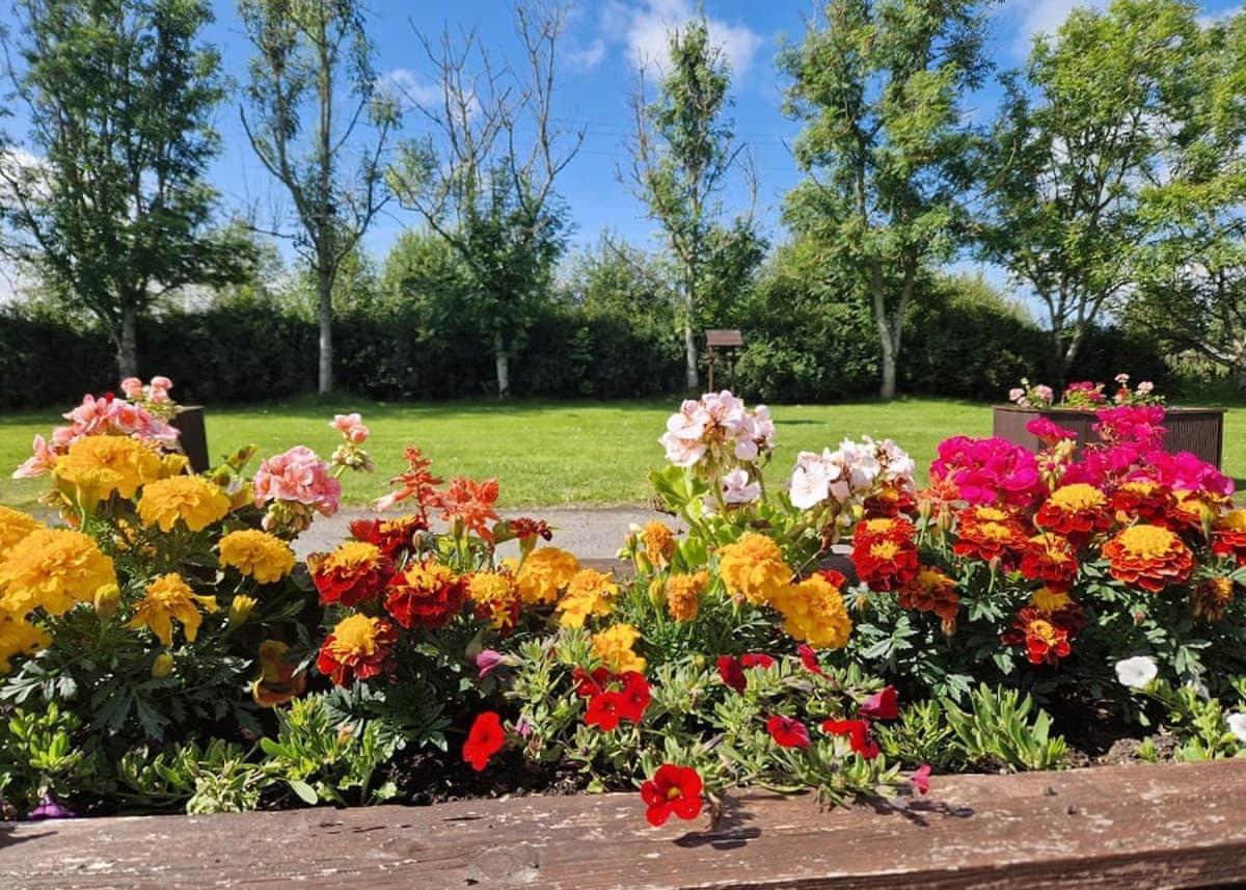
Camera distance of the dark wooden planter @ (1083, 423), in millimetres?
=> 4542 millimetres
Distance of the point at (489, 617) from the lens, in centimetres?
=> 157.1 centimetres
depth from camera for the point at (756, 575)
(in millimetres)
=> 1490 millimetres
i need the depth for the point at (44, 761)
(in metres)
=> 1.357 metres
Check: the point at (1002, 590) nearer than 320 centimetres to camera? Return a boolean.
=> true
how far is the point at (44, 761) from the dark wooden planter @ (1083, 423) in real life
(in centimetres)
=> 470.3 centimetres
